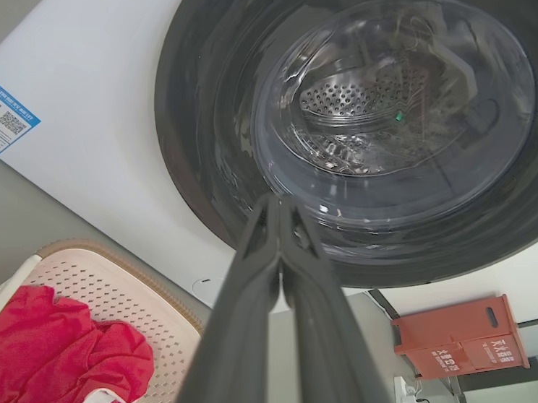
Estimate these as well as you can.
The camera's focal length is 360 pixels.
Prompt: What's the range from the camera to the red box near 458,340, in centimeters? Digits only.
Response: 129.1

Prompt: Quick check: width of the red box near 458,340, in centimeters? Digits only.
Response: 44.6

